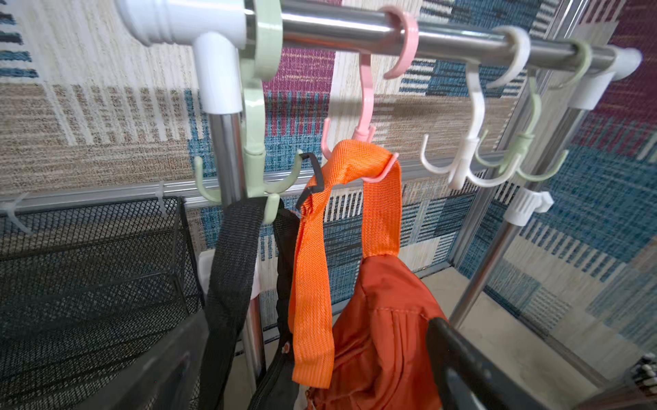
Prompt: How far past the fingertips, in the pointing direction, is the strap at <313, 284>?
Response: 2.7 inches

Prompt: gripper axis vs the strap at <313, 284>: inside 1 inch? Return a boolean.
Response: false

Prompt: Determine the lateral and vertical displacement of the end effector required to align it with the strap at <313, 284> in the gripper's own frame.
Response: left by 0.1 inches, down by 1.8 inches

